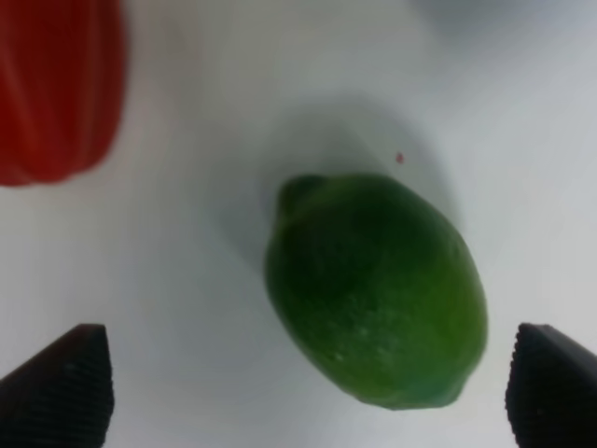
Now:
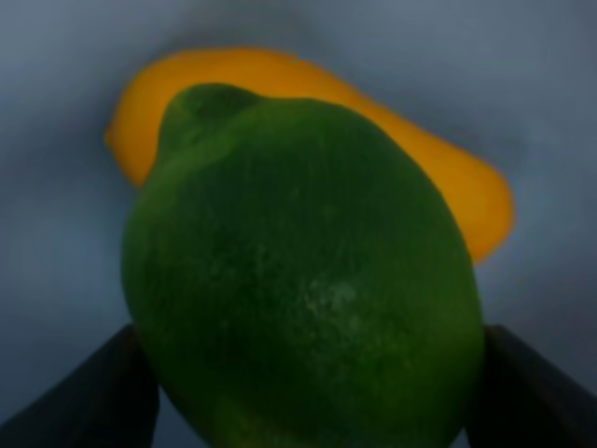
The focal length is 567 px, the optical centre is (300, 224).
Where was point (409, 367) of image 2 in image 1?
moved
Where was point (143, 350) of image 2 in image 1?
on the gripper
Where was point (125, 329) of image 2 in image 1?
on the gripper
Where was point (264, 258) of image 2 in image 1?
moved
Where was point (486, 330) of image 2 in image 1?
on the gripper
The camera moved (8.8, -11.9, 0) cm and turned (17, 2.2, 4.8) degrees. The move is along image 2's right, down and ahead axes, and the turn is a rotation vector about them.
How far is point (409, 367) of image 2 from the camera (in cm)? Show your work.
Match in image 1: it moved, so can't triangulate
Depth ≈ 9.0 cm
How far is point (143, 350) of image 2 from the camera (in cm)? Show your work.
Match in image 1: it moves with the camera, so can't triangulate
Depth ≈ 10.2 cm
